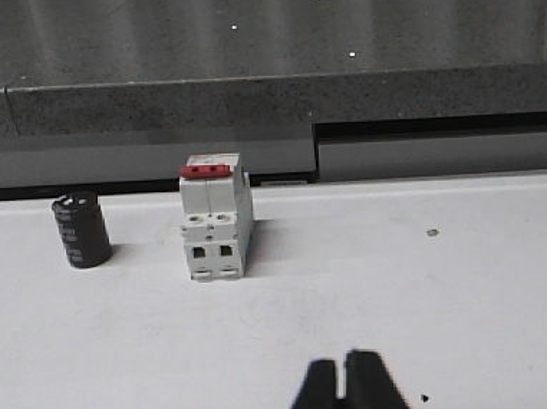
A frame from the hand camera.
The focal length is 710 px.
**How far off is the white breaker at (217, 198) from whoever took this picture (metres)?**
Maybe 0.459 metres.

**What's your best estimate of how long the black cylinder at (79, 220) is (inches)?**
I'd say 2.0 inches.

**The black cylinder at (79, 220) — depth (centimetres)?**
47.4 centimetres or so.

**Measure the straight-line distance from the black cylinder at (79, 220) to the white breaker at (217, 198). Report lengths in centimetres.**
That's roughly 9.6 centimetres.

